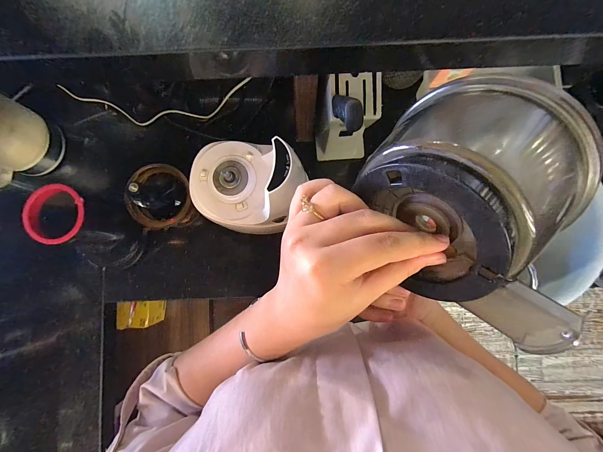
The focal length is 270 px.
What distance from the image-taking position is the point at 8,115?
20.05 inches

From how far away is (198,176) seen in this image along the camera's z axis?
42.3 cm

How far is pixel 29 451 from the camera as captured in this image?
2.628 ft

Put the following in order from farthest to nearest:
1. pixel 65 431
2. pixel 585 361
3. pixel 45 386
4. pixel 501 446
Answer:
pixel 585 361 > pixel 65 431 > pixel 45 386 > pixel 501 446

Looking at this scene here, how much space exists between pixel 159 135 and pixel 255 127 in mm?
219

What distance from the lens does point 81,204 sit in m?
0.398

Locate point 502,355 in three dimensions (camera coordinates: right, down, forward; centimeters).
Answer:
(105.5, 67.7, 139.1)

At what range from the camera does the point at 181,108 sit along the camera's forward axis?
589 millimetres

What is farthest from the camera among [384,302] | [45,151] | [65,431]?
[65,431]

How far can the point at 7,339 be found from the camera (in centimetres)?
76.9

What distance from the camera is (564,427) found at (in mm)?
275

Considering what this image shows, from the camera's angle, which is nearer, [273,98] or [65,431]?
[273,98]

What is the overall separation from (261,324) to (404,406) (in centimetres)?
12.0

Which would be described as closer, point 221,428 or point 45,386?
point 221,428

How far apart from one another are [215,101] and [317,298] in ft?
1.849

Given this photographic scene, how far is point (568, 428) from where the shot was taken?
275mm

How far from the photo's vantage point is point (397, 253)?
6.38 inches

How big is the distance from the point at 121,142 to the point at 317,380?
676 mm

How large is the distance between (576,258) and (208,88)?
2.502 ft

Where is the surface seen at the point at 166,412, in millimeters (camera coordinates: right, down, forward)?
(-136, 188, 268)

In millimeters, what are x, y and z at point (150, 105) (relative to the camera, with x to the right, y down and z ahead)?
(-336, -269, 592)

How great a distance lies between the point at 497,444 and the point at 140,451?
10.53 inches

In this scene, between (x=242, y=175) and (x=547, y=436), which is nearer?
(x=547, y=436)
